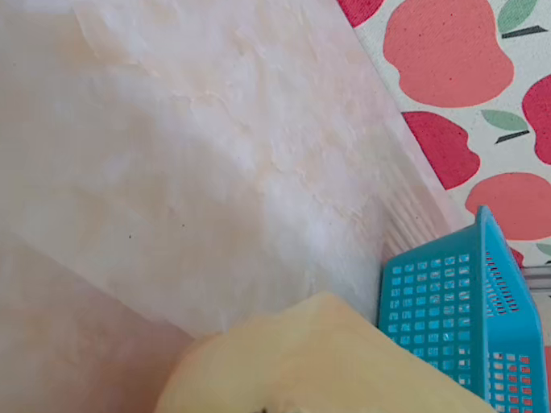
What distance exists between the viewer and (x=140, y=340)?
27.8 centimetres

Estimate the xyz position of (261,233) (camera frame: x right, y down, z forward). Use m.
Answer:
(-0.010, 0.015, 0.376)

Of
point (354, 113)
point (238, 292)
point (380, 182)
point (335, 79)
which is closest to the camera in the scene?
point (238, 292)

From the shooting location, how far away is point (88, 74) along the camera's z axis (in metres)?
0.26

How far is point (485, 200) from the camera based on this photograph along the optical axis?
2.800ft

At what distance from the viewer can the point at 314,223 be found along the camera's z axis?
1.445ft

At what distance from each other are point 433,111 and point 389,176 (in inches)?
6.40

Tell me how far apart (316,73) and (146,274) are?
257 mm

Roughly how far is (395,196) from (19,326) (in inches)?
17.82

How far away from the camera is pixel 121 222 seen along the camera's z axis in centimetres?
27.2

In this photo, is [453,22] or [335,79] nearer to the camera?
[335,79]

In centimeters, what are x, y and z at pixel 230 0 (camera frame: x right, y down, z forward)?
(-3.2, -13.8, 36.9)

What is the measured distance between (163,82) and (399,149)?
15.23 inches

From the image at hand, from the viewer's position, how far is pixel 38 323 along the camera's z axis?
0.760ft

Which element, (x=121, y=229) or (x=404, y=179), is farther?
(x=404, y=179)

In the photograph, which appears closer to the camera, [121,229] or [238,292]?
[121,229]

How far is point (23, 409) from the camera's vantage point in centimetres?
22.4

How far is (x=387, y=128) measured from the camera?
0.61m

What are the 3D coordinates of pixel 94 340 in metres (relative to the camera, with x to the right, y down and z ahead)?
(-0.082, 0.055, 0.255)

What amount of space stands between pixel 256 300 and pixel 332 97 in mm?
210

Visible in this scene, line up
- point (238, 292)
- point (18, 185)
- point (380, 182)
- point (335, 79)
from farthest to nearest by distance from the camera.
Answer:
point (380, 182), point (335, 79), point (238, 292), point (18, 185)

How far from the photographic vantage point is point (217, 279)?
332mm

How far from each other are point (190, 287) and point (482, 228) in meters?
0.28
